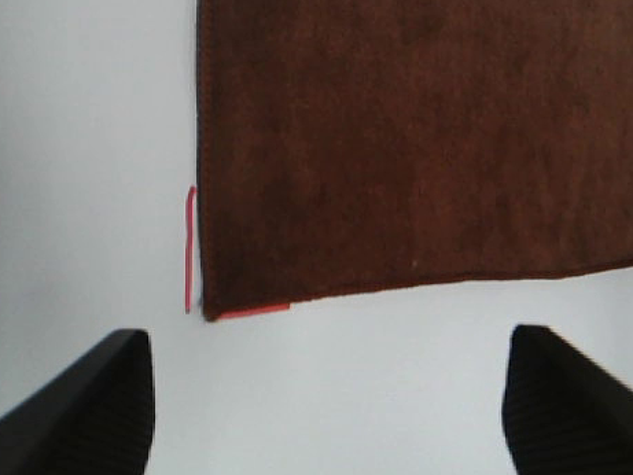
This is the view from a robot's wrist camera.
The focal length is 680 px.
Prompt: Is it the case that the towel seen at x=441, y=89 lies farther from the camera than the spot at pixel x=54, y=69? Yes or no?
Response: Yes

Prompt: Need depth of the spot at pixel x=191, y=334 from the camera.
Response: 21.5 cm

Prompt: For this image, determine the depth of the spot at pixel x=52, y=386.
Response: 9.7 cm

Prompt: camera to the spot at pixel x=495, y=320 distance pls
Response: 30.4 cm

